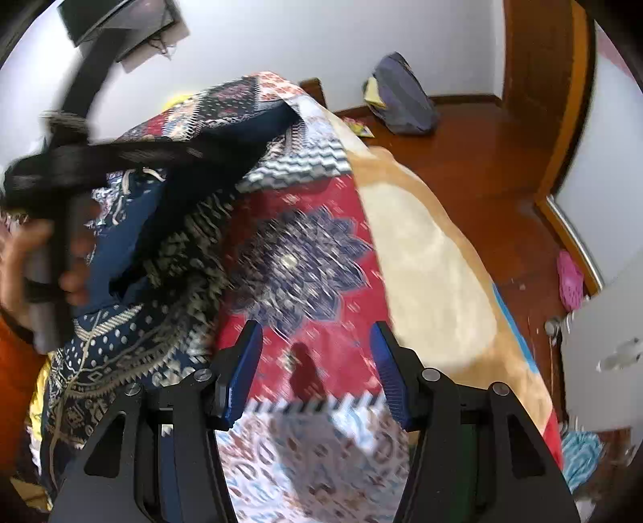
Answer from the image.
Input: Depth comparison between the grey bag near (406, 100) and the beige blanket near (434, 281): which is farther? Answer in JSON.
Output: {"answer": "grey bag"}
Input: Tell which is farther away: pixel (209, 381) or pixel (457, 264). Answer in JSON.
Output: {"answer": "pixel (457, 264)"}
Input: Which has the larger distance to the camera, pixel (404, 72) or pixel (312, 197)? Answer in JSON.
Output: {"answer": "pixel (404, 72)"}
